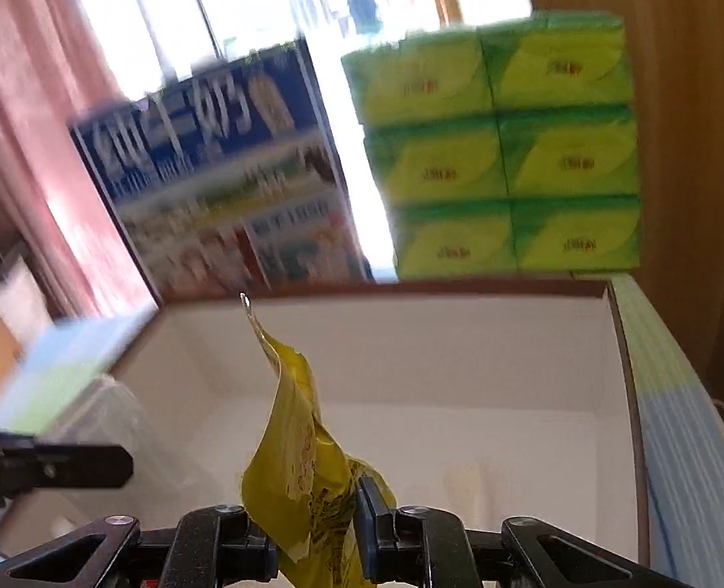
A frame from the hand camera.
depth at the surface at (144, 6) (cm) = 123.6
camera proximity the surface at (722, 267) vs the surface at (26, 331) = surface at (722, 267)
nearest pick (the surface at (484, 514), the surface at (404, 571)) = surface at (404, 571)
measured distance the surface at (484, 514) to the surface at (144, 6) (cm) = 158.1
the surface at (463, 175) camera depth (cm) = 46.8
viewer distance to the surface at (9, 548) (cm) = 21.3
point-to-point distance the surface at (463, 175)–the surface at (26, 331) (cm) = 143.9
